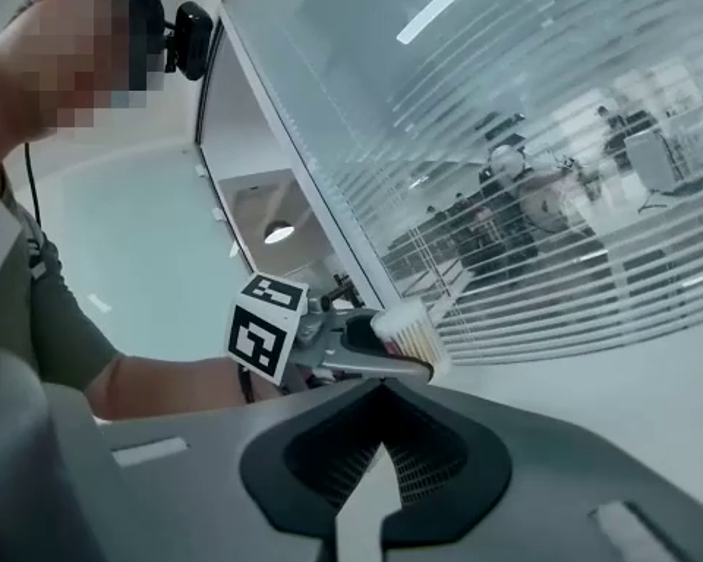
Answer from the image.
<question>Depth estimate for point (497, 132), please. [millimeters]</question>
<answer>about 238mm</answer>
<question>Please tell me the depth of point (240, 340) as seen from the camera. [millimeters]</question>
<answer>about 187mm</answer>
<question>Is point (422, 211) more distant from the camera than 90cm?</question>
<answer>no</answer>
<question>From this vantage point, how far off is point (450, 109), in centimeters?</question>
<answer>about 27cm</answer>
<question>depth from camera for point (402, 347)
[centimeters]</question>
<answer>about 19cm</answer>
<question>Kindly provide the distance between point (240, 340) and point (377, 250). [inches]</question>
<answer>about 15in</answer>
